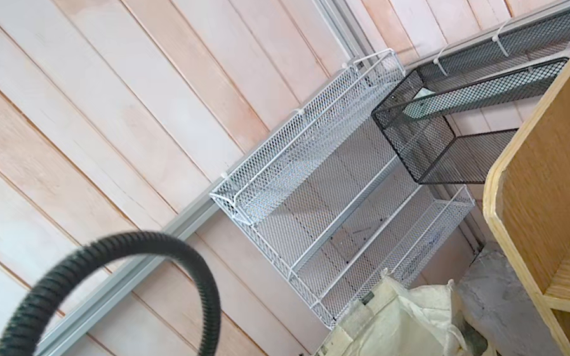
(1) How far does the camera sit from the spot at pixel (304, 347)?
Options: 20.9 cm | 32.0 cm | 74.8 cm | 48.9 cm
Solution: 74.8 cm
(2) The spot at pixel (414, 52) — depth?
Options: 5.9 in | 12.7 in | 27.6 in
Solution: 27.6 in
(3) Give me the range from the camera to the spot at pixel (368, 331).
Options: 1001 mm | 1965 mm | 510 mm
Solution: 510 mm
